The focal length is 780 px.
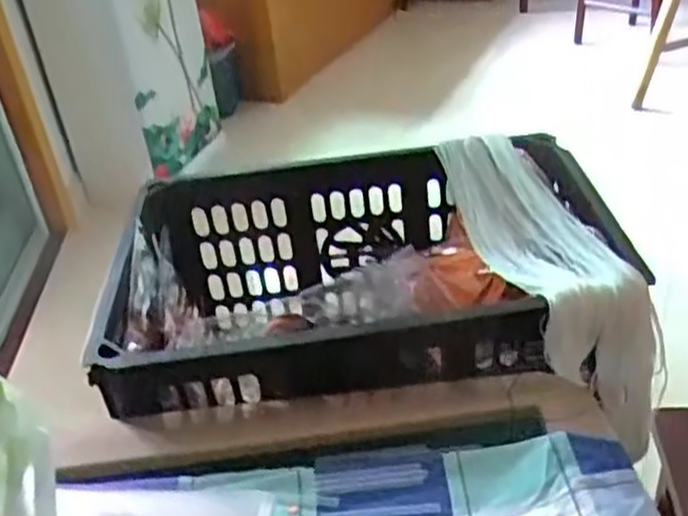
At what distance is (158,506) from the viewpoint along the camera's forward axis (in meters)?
0.530

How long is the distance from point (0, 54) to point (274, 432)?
247.7 centimetres

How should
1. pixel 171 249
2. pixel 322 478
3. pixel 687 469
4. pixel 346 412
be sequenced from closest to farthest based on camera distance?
pixel 322 478 < pixel 346 412 < pixel 171 249 < pixel 687 469

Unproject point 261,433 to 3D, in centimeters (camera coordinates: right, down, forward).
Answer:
(-6.1, 13.0, 58.5)

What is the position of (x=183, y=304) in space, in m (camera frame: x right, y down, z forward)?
(-0.167, 0.049, 0.829)

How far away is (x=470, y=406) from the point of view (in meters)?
0.578

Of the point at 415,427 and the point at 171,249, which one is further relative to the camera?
the point at 171,249

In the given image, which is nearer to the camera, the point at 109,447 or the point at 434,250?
the point at 109,447

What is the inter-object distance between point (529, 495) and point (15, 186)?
2.409 m

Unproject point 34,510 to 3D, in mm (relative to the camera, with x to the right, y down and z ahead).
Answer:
(-183, 150, 477)

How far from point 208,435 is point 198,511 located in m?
0.076

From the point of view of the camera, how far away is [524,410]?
1.880 ft

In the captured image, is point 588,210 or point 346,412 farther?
point 588,210

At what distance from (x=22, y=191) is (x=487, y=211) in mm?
2190

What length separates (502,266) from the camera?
2.292 ft

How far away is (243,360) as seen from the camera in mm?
610

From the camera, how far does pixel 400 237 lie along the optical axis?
889mm

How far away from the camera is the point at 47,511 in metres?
0.484

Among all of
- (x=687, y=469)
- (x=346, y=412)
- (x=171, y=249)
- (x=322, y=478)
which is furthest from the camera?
(x=687, y=469)

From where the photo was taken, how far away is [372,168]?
0.839m

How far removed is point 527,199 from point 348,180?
199 millimetres

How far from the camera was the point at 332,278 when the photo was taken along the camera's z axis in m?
0.920

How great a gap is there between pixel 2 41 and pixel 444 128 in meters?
1.489
